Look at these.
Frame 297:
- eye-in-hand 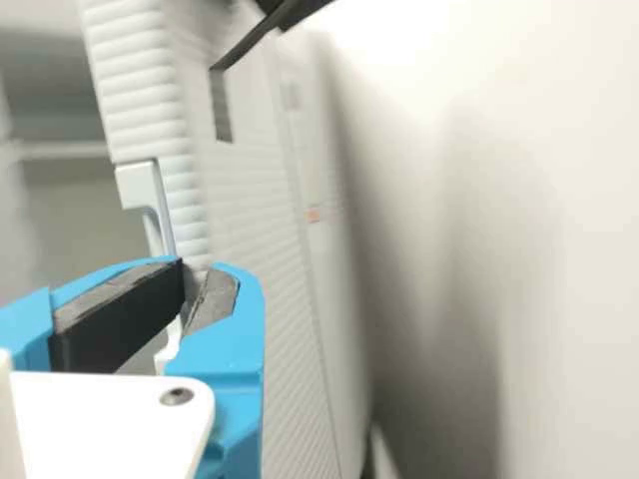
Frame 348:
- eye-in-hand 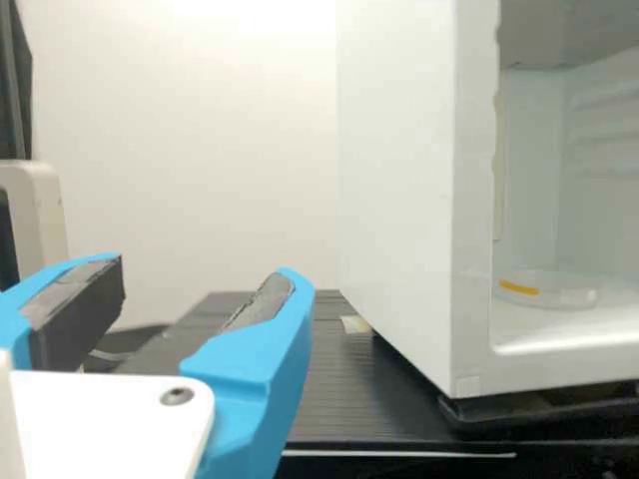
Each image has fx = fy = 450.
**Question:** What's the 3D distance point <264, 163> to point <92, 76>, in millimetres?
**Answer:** The distance is about 339 mm.

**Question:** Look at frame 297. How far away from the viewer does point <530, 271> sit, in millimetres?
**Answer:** Somewhere near 373 mm.

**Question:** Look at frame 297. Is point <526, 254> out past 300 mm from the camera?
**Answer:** yes

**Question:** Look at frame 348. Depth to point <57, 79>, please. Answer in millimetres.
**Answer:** Around 806 mm.

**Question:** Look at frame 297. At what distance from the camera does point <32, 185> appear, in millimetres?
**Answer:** Around 303 mm.

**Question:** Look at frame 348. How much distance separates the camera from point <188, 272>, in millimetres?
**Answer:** Around 845 mm.

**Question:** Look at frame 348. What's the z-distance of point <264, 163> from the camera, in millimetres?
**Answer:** The depth is 819 mm.

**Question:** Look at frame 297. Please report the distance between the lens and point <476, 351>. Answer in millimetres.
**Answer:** Somewhere near 394 mm.

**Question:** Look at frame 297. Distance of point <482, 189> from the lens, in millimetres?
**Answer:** It's about 379 mm away.

